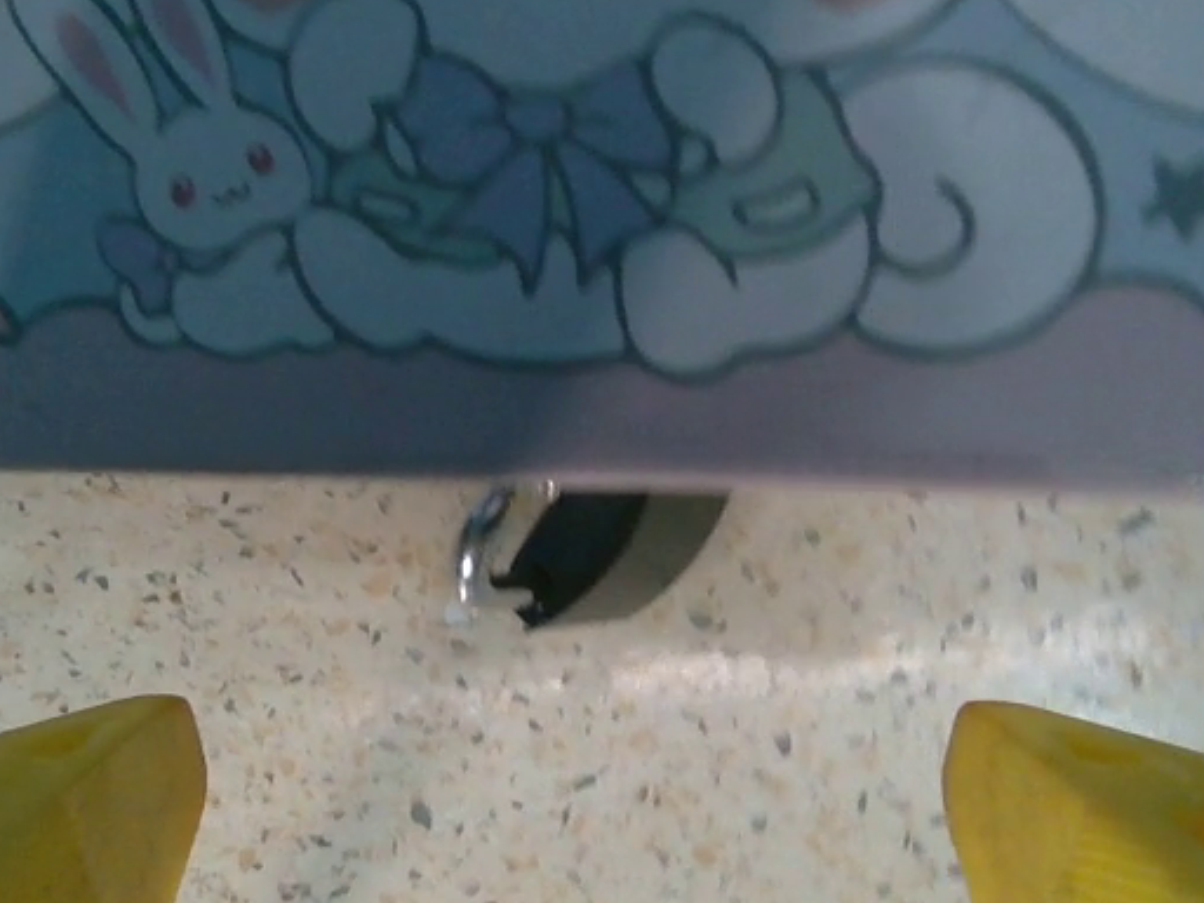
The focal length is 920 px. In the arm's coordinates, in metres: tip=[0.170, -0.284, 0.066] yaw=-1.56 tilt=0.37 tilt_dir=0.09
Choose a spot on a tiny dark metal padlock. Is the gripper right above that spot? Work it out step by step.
Tiny dark metal padlock: at (579, 551)
Where the gripper would land: (579, 637)
Gap right in the picture ≈ 0.000 m
Gap up in the picture ≈ 0.014 m
Picture right, in the arm's axes = (cos(yaw), sin(yaw)) = (cos(-1.56), sin(-1.56)) = (0.011, -1.000)
Picture up, in the arm's axes = (-sin(yaw), cos(yaw)) = (1.000, 0.011)
Move = gap right · picture right + gap up · picture up = 0.000 · (0.011, -1.000) + 0.014 · (1.000, 0.011) = (0.014, 0.000) m
New position = tip + move = (0.170, -0.284) + (0.014, 0.000) = (0.184, -0.284) m
Length of the move = √(0.014² + 0.000²) = 0.014 m
Lined up (within 0.02 m)? 0.014 < 0.02, so yes
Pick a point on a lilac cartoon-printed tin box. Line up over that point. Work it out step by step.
Lilac cartoon-printed tin box: at (558, 135)
Where the gripper would land: (579, 637)
Gap right in the picture ≈ 0.001 m
Gap up in the picture ≈ 0.058 m
Picture right, in the arm's axes = (cos(yaw), sin(yaw)) = (cos(-1.56), sin(-1.56)) = (0.011, -1.000)
Picture up, in the arm's axes = (-sin(yaw), cos(yaw)) = (1.000, 0.011)
Move = gap right · picture right + gap up · picture up = 0.001 · (0.011, -1.000) + 0.058 · (1.000, 0.011) = (0.058, 0.000) m
New position = tip + move = (0.170, -0.284) + (0.058, 0.000) = (0.228, -0.284) m
Length of the move = √(0.058² + 0.000²) = 0.058 m
Lined up before moving (within 0.02 m)? 0.058 ≥ 0.02, so no
